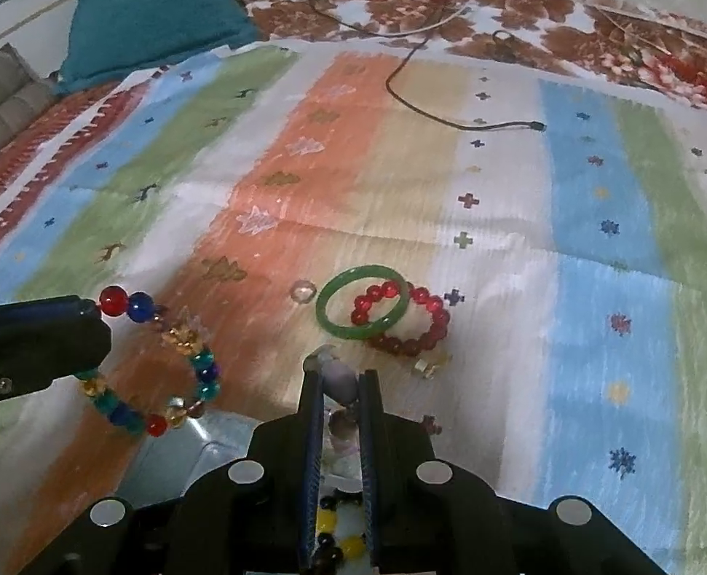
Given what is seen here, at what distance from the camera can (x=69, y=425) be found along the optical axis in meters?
0.267

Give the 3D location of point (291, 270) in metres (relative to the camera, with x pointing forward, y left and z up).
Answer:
(0.369, 0.051, 0.014)

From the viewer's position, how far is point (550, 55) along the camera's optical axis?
0.637 m

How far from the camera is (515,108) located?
52.1 cm

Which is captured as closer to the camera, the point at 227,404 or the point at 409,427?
the point at 409,427

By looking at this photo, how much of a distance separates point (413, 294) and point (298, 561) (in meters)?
0.290

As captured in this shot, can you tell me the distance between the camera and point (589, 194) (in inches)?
16.07

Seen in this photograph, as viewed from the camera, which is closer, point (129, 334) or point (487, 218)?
point (129, 334)

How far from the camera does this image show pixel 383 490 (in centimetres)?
7.5

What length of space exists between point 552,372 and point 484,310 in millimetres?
71

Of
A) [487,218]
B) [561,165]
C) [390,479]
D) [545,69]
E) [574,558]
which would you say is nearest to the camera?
[574,558]

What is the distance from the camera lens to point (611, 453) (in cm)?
24.6

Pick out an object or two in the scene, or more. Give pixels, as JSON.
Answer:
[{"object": "clear tray", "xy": [202, 446]}, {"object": "multicoloured glass-bead bracelet", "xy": [159, 379]}]

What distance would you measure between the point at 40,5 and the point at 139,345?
3.256 ft

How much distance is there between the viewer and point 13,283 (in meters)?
0.373

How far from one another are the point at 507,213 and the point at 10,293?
0.505m

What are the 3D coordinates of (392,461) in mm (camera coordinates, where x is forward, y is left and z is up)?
(83, -8, -34)

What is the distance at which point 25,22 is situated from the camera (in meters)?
0.683
